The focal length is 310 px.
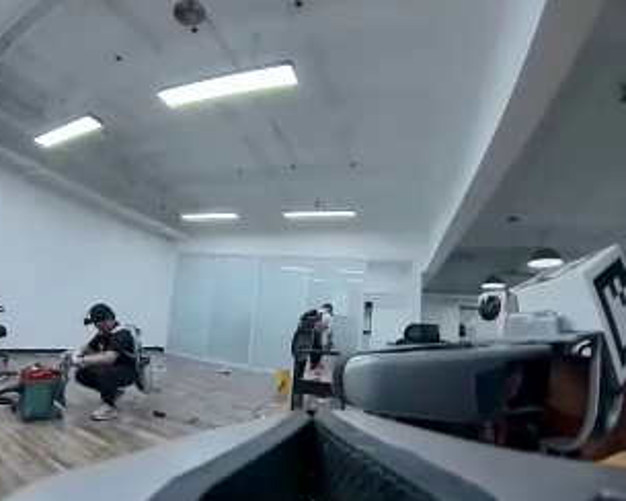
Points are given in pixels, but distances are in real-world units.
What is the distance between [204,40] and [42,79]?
2.194 metres

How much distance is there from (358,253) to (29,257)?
5475mm

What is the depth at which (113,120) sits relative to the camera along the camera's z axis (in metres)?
3.675

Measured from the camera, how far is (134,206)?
5061mm

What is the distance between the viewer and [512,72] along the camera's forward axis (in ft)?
3.709

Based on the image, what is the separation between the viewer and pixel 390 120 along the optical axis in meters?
3.681

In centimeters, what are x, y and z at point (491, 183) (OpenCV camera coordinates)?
(125.3, -47.3, 200.0)

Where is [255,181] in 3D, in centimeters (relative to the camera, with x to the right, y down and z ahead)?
(-105.0, -127.0, 556.6)

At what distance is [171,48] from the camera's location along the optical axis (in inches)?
103.63

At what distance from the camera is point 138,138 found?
13.724 ft

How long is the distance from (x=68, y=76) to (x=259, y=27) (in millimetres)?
2392

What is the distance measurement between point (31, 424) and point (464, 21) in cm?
483.2

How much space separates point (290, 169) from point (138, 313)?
4058mm

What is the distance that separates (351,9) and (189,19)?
1410 mm

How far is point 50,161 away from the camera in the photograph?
351.6cm

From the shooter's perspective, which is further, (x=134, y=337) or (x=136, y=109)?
(x=136, y=109)

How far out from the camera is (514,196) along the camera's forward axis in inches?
176.44

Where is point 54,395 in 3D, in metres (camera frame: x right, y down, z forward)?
(-2.159, 1.207, 1.977)

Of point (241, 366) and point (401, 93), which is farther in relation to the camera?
point (241, 366)

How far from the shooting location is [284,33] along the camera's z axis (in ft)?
8.267

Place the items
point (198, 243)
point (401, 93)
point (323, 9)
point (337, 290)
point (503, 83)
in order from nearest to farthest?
point (503, 83) → point (323, 9) → point (401, 93) → point (337, 290) → point (198, 243)

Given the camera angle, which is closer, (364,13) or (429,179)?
(364,13)

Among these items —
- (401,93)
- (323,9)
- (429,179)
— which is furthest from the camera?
(429,179)
